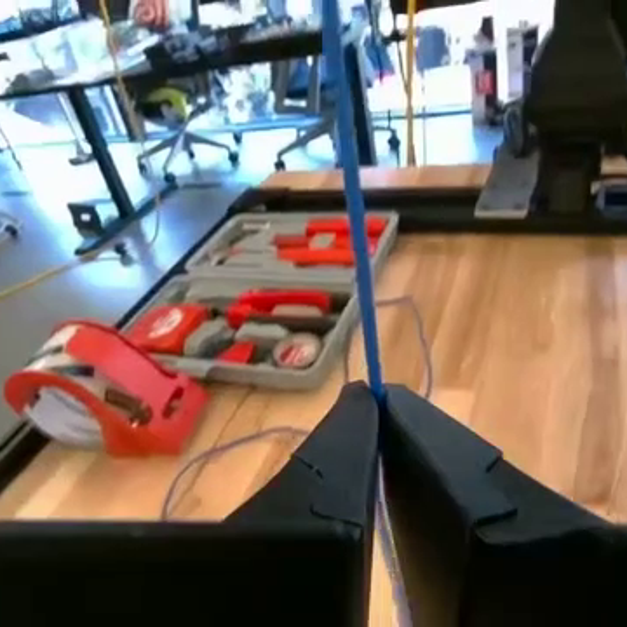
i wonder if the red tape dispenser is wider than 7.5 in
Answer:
Nope.
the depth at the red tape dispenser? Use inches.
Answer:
15.1
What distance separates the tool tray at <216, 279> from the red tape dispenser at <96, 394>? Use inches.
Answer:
8.0
